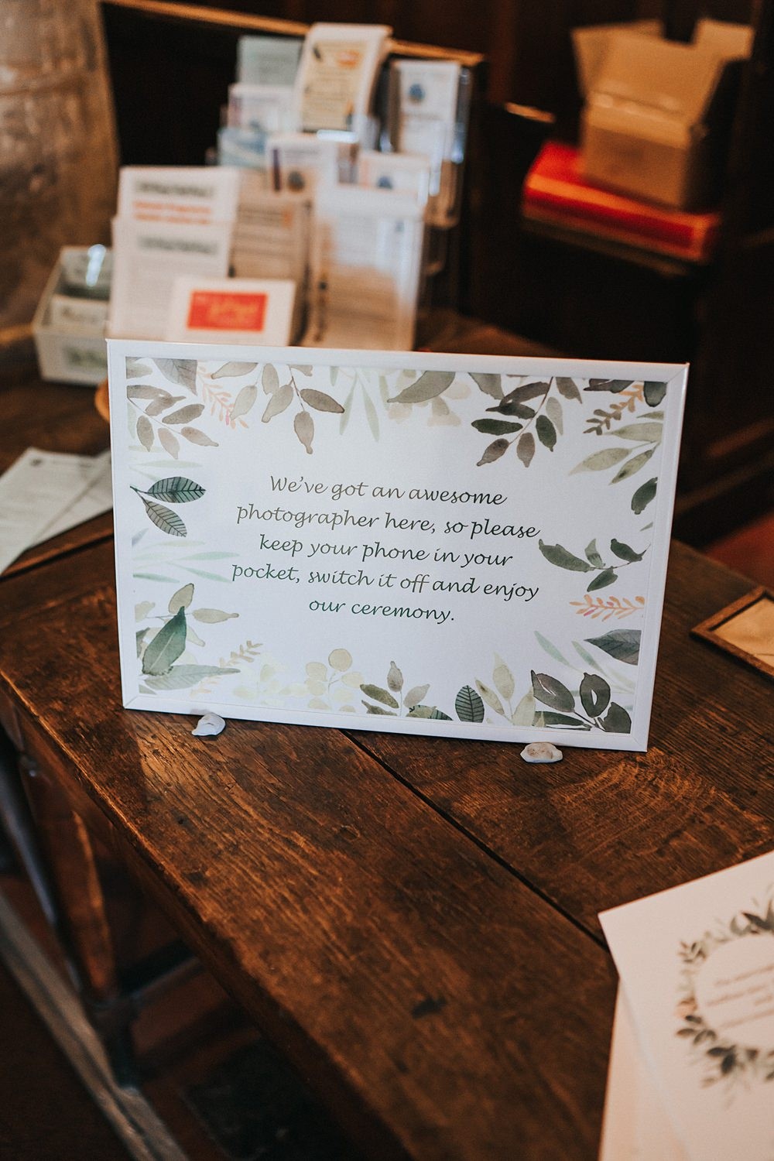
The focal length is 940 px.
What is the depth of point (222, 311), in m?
1.194
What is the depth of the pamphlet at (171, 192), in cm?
133.8
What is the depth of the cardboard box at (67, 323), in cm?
142.4
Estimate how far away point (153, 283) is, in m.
1.318
